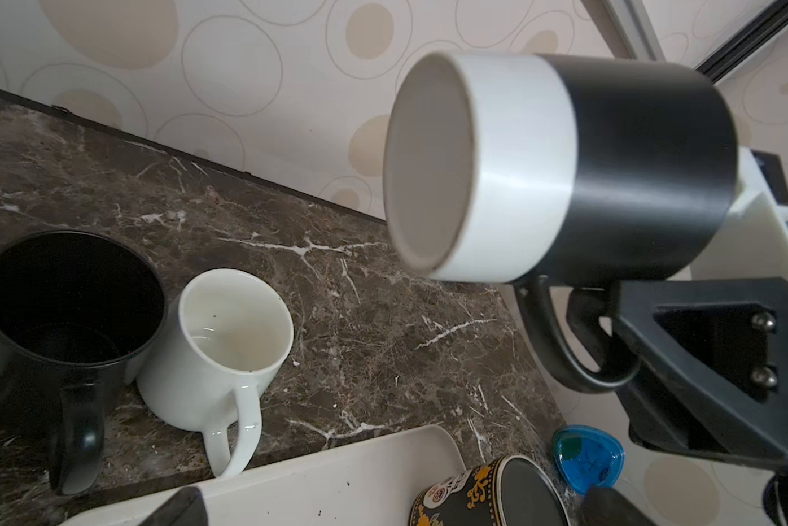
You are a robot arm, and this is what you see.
Prompt: If I add a logo on one half, which half keeps it off the white mug seen at <226, 295>, left or right?
Response: right

Prompt: Is a rightward sweep from the image centre the one that risks meeting the black mug seen at <68, 302>?
Response: no

Prompt: Horizontally in the camera view, the space between the white mug seen at <226, 295> and the black mug seen at <68, 302> lies on which side of the white mug seen at <226, 295>, left or right?
Response: left

